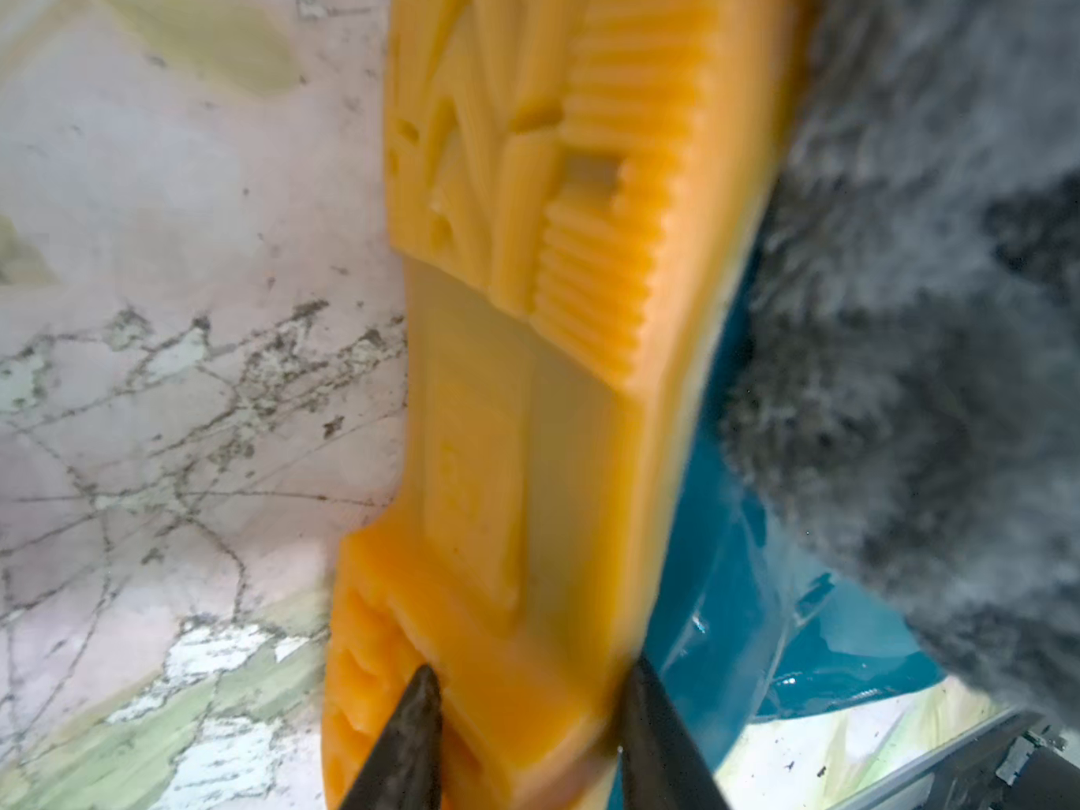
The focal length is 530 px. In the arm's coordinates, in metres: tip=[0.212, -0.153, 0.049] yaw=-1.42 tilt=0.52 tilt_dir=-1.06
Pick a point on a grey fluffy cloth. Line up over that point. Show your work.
Grey fluffy cloth: at (1070, 401)
Going straight down, the gripper lands at: (531, 691)
Offset right in the image ≈ 0.032 m
Offset up in the image ≈ 0.060 m
Image right, in the arm's axes = (cos(yaw), sin(yaw)) = (cos(-1.42), sin(-1.42)) = (0.150, -0.989)
Image up, in the arm's axes = (-sin(yaw), cos(yaw)) = (0.989, 0.150)
Move = offset right · image right + offset up · image up = 0.032 · (0.150, -0.989) + 0.060 · (0.989, 0.150) = (0.064, -0.023) m
New position = tip + move = (0.212, -0.153) + (0.064, -0.023) = (0.276, -0.176) m
Distance to move = √(0.064² + (-0.023)²) = 0.068 m
Lined up to begin with (within 0.02 m)? 0.068 ≥ 0.02, so no
